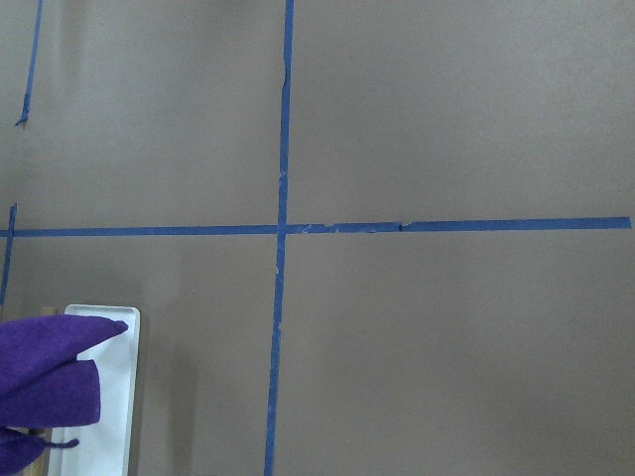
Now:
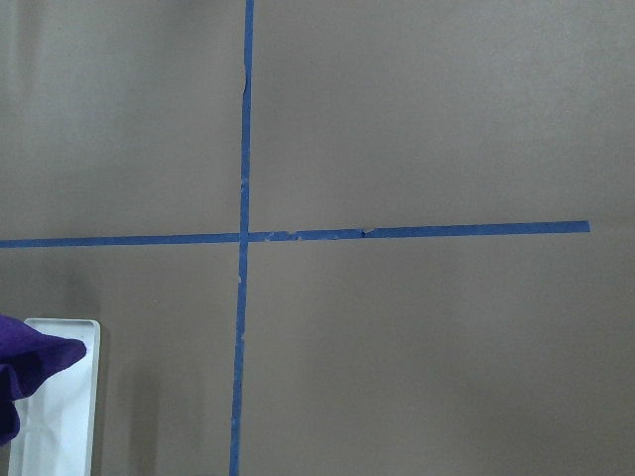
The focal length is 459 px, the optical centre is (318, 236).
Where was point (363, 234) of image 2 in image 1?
[401, 227]
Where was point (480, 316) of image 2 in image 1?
[518, 310]
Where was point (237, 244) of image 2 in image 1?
[275, 236]
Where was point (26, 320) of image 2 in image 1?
[68, 307]
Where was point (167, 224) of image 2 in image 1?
[206, 215]
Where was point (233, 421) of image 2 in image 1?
[270, 408]
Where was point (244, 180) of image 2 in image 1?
[282, 174]
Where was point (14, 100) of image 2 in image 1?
[58, 94]
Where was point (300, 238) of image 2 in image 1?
[337, 231]
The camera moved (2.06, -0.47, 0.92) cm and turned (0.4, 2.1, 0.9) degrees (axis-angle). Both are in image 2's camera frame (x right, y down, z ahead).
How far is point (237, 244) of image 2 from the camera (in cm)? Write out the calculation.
Match in image 1: (275, 236)
Lens distortion: small
Without the rotation = (275, 236) rotated by (-0.4, -2.1, -0.9) degrees = (258, 240)
Shift in x = 258 - 237 = 21 px
Pixels from centre = 258 - 318 = -60 px
Depth = (focal length * move right - pixels from centre * move ahead) / shift = (459 * 2.06 - (-60) * 0.92) / 21 = (945.54 - (-55.2)) / 21 = 1000.74 / 21 = 47.7 cm
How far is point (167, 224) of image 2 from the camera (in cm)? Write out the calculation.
Match in image 1: (206, 215)
Lens distortion: small
Without the rotation = (206, 215) rotated by (-0.4, -2.1, -0.9) degrees = (188, 220)
Shift in x = 188 - 167 = 21 px
Pixels from centre = 188 - 318 = -130 px
Depth = (focal length * move right - pixels from centre * move ahead) / shift = (459 * 2.06 - (-130) * 0.92) / 21 = (945.54 - (-119.6)) / 21 = 1065.14 / 21 = 50.7 cm
